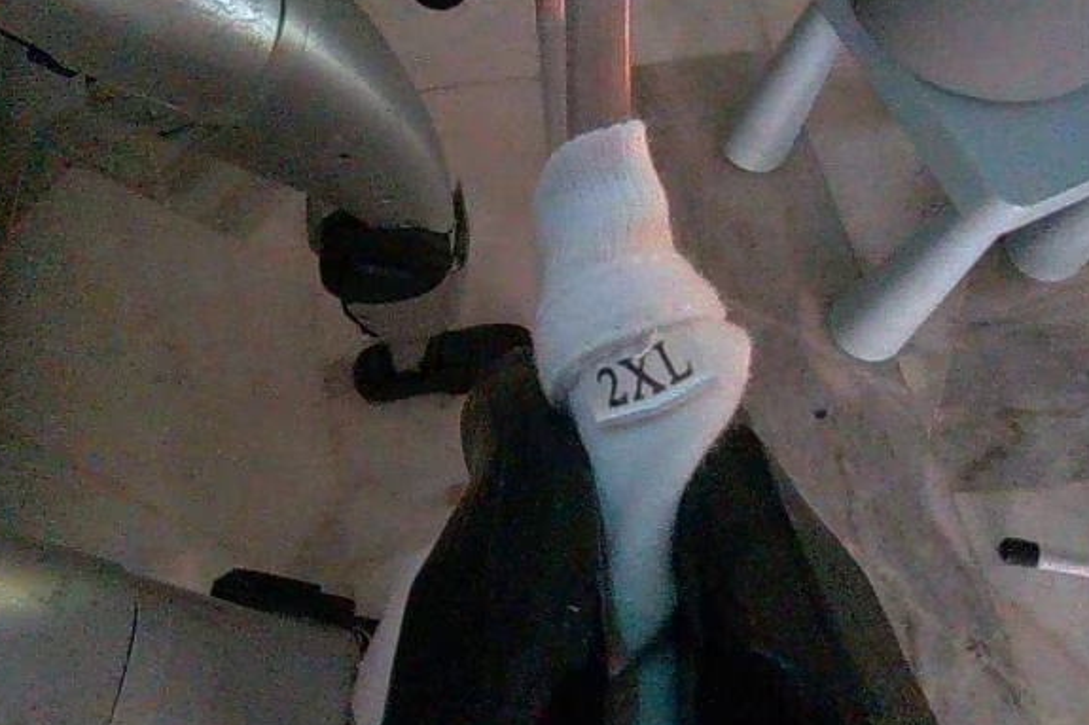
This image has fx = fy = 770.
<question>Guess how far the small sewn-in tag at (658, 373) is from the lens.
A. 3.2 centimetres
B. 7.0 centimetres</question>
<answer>B</answer>
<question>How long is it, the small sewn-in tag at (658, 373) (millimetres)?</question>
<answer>12 millimetres</answer>
